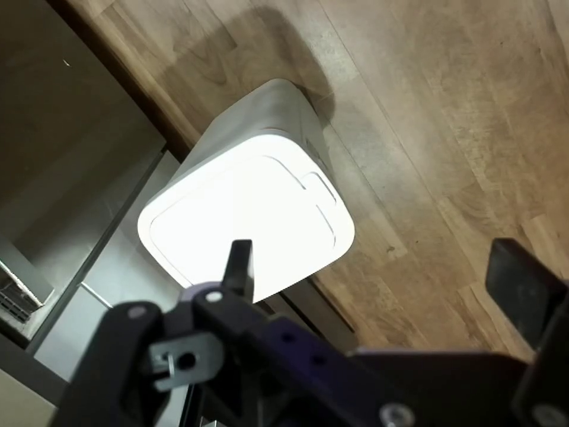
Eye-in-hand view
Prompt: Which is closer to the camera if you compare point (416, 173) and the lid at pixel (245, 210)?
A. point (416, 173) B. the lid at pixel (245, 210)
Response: B.

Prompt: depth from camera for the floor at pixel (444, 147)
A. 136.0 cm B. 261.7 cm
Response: A.

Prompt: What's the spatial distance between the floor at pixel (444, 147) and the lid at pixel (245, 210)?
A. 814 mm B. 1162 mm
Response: A.

